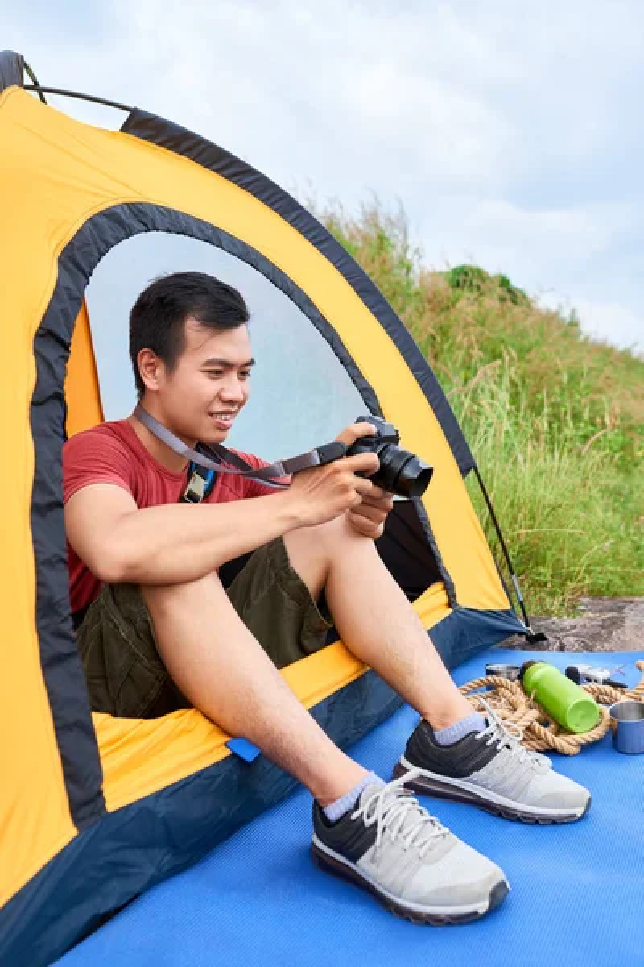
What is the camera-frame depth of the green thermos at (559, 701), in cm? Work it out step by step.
Opposite edges: (524, 664), (594, 728)
True span parallel to the image plane ≈ 18.7 cm
Span in the image = √((594 − 524)² + (728 − 664)²) = 95 px
Focal length ≈ 980 px
Distance from the camera = focal length × true span ÷ span in the image = 980 × 18.7 ÷ 95 = 192.9 cm
